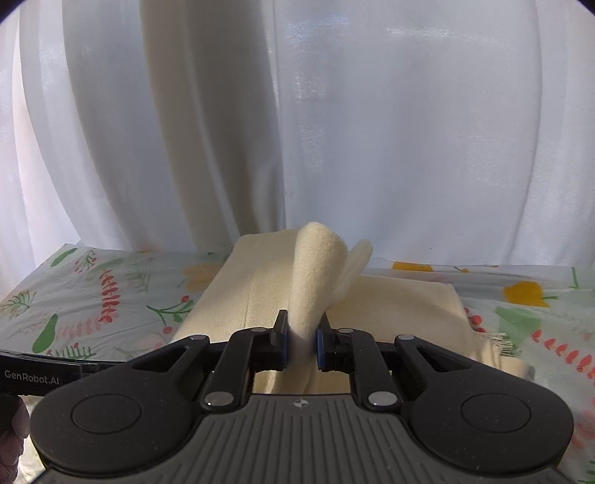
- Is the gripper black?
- Yes, the gripper is black.
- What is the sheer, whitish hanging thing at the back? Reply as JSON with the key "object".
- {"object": "curtain"}
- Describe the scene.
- A black two-jawed gripper is pinching a fold of cream fabric. The fabric lies on a pale sheet printed with colourful leaves and plants. Sheer whitish curtains hang in the background.
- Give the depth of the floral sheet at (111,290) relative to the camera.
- approx. 35.7 cm
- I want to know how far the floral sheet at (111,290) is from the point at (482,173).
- approx. 54.5 cm
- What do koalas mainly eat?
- Koalas mainly eat eucalyptus leaves.
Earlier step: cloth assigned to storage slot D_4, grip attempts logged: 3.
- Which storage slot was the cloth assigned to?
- The cloth was assigned to storage slot D_4.
